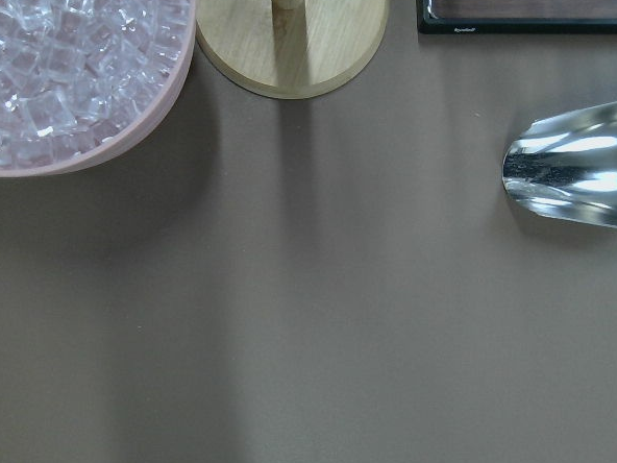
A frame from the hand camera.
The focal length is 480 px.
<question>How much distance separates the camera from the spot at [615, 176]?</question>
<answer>I'd say 0.345 meters.</answer>
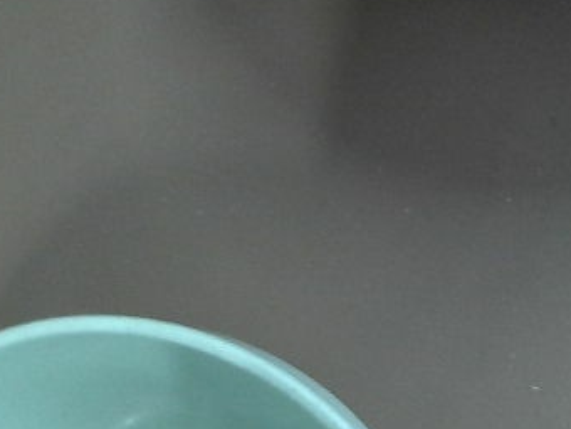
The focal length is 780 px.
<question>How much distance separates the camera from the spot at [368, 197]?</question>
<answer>I'd say 0.215 meters.</answer>
